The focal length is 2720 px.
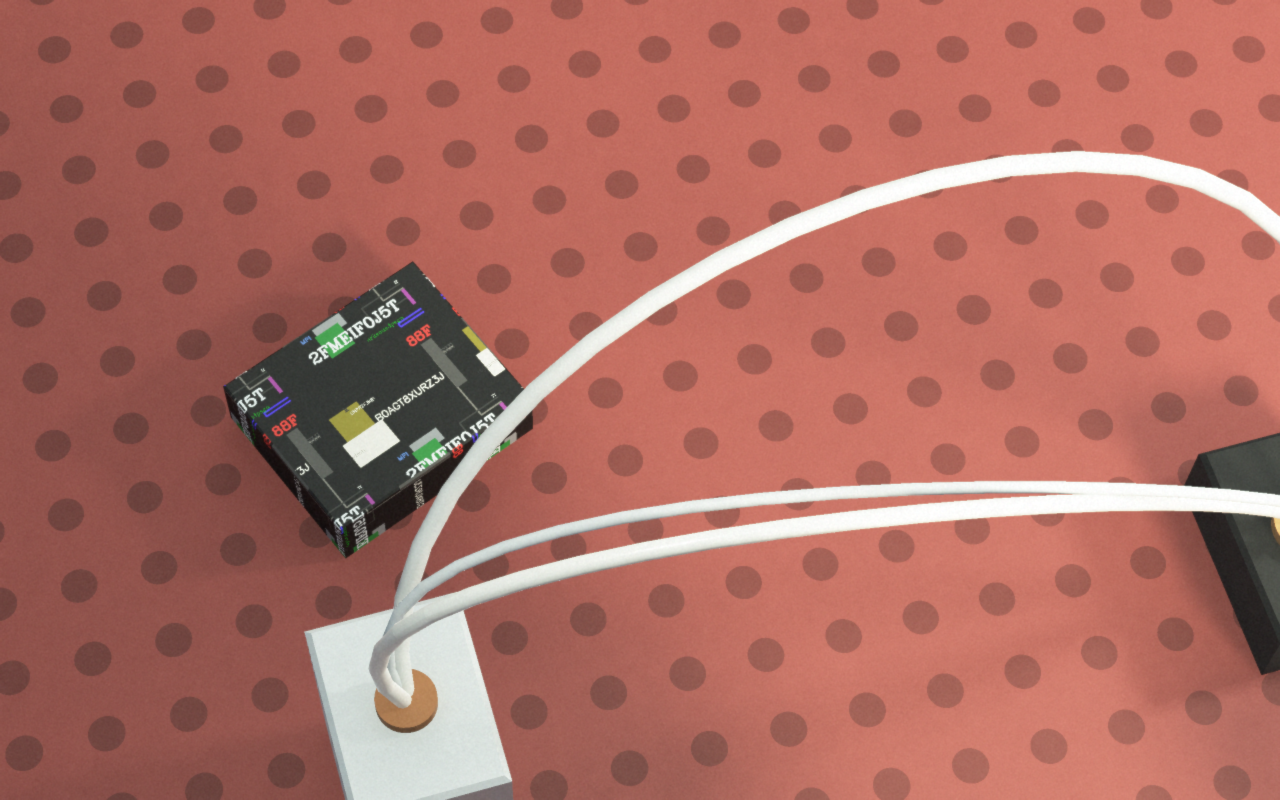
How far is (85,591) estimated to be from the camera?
100.6 centimetres

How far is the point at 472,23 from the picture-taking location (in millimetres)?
1126

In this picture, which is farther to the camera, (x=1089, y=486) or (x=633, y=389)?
(x=633, y=389)

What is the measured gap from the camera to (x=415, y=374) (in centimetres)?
102.0

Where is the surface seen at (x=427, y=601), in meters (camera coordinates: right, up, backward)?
(-0.071, -0.067, -0.905)

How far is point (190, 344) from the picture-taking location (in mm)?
1055

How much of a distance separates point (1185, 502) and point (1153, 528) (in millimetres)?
147

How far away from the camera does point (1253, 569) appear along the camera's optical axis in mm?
983

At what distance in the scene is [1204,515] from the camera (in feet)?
3.333

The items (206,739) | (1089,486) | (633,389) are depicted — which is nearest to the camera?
(1089,486)

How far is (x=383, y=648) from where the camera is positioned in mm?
816

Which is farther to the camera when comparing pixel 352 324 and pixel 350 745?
pixel 352 324

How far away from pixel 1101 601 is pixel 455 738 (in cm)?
26.8

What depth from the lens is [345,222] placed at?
3.547 ft

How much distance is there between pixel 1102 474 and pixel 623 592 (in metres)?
0.189

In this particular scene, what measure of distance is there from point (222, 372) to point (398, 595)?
0.214 metres

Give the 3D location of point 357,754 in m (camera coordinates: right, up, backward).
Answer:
(-0.091, -0.114, -0.879)
